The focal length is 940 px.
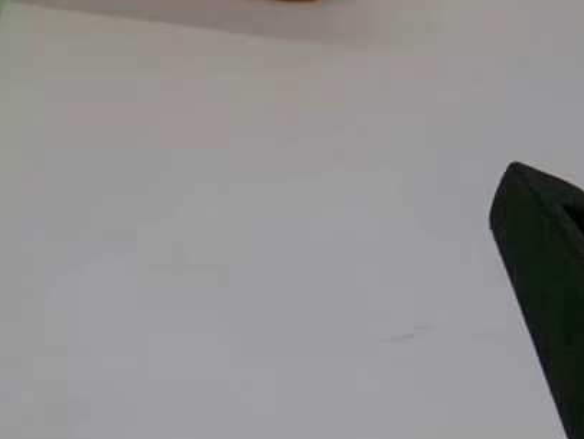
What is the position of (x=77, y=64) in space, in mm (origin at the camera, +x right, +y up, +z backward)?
(-108, 79, -464)

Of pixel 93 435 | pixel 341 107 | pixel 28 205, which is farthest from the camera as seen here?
pixel 341 107

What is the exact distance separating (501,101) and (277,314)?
203 mm

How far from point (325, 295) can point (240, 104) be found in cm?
12.3

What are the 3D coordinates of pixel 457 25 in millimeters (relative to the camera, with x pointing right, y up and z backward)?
(88, 109, -566)

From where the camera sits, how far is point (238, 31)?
1.695ft

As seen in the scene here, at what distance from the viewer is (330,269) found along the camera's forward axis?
400 mm

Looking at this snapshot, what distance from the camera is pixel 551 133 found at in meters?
0.51

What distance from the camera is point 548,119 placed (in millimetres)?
513

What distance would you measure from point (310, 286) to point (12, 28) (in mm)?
215

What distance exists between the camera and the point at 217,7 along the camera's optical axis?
0.53m

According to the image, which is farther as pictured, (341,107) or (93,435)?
(341,107)

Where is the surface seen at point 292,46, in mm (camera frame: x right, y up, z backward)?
(-3, 92, -515)

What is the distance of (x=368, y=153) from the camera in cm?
46.2

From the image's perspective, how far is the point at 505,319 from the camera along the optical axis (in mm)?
403

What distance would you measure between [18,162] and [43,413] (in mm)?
132

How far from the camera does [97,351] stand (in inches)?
13.39

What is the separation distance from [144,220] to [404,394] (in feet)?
0.41

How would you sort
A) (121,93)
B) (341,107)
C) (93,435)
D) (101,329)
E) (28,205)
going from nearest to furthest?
(93,435) → (101,329) → (28,205) → (121,93) → (341,107)

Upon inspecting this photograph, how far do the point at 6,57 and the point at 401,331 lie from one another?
233mm

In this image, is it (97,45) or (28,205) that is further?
(97,45)

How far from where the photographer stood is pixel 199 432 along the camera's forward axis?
327 millimetres
